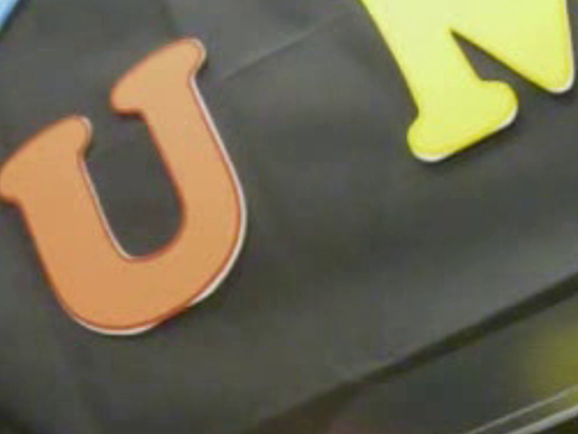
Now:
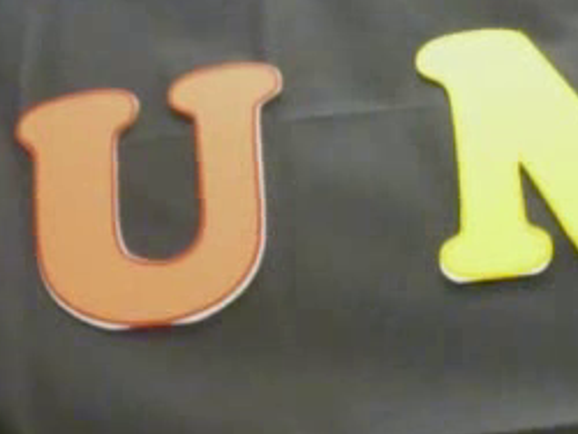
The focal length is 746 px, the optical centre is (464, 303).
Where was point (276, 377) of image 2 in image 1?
[306, 313]
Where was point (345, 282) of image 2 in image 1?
[332, 203]
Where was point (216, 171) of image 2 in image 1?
[177, 151]
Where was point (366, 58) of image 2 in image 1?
out of view
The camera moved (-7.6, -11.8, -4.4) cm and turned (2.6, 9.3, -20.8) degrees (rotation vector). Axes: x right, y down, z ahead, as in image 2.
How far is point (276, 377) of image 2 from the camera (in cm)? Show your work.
Match in image 1: (306, 313)
Lens distortion: too large to triangulate
Depth by eye ≈ 71.9 cm
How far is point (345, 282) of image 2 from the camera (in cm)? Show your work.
Match in image 1: (332, 203)
Lens distortion: too large to triangulate
Depth by eye ≈ 73.3 cm
